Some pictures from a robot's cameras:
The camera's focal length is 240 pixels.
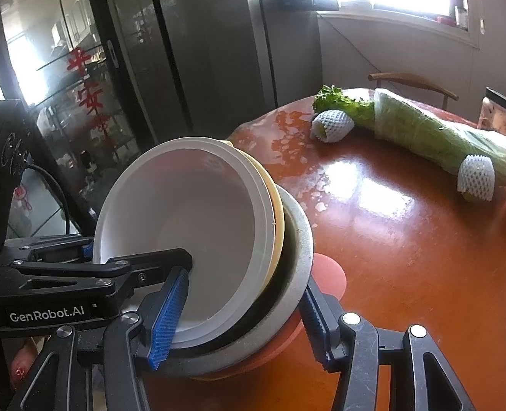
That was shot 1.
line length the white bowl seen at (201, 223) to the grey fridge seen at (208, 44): 90.8cm
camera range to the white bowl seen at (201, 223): 14.6cm
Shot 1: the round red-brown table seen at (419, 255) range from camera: 19.8cm
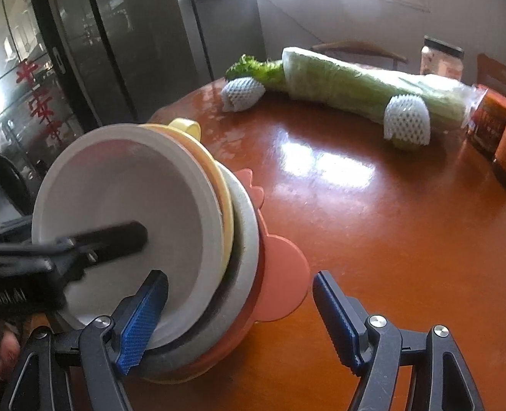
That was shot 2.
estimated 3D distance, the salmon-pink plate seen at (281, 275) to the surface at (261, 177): 15.1cm
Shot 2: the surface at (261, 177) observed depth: 24.6cm
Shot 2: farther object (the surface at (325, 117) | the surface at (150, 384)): the surface at (325, 117)
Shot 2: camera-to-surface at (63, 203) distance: 10.2cm
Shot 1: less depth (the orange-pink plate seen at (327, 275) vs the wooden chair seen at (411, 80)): the orange-pink plate
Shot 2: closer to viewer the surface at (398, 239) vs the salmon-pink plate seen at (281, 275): the salmon-pink plate seen at (281, 275)
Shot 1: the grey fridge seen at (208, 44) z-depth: 76.6cm
